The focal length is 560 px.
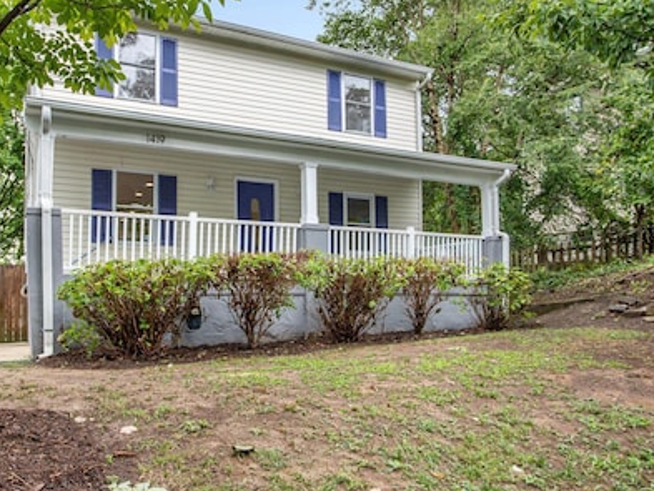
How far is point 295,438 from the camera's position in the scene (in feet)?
12.2

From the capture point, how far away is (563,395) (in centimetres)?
506

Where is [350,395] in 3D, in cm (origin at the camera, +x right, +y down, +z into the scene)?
(17, 120, 466)

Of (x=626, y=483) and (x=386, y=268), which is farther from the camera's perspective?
(x=386, y=268)

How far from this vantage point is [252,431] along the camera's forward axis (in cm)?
376

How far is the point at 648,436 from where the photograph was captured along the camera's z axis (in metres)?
4.39

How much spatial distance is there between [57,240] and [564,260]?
1340cm

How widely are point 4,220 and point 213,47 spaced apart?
828cm

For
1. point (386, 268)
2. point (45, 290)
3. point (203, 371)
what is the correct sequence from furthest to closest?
point (386, 268)
point (45, 290)
point (203, 371)

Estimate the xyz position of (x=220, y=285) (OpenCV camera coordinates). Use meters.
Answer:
(-1.43, 0.53, 7.45)

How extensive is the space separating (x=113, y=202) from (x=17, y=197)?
6.60 m

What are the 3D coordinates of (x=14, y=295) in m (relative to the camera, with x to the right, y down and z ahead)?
(-6.40, 1.03, 10.99)

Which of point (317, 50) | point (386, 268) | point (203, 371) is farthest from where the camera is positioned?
point (317, 50)

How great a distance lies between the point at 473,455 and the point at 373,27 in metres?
17.7

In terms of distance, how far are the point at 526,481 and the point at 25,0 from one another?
4328mm

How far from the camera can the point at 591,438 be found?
4.27 metres

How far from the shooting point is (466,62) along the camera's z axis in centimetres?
1642

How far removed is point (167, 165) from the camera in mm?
10913

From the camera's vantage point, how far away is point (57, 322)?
23.6 ft

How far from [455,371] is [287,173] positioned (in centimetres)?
774

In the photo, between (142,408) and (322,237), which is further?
(322,237)

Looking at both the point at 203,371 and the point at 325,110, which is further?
the point at 325,110

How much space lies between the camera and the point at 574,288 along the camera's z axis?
44.0ft
